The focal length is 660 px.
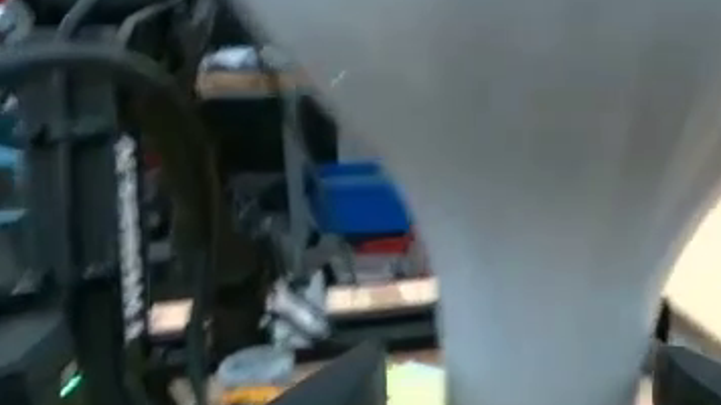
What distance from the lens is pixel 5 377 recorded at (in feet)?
0.647

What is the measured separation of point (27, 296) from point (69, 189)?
0.050 m

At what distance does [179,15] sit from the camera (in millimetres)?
366

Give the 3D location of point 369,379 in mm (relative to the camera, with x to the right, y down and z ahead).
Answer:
(1, 24, 87)

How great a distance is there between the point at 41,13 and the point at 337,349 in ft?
1.239

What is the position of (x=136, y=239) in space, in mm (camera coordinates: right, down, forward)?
(-93, 17, 295)

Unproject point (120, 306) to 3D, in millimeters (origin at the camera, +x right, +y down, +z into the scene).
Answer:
(-97, 44, 286)

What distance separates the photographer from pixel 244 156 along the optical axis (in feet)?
9.629

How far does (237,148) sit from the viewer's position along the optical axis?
291.7 centimetres

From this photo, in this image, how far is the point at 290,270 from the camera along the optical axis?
2.387 feet

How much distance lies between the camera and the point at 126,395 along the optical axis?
0.276m

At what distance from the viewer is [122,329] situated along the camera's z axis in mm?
284

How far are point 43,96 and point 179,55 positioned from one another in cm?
9.6

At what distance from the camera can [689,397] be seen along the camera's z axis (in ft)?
0.274

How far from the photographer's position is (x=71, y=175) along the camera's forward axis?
0.289 m

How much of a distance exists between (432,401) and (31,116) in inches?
14.34
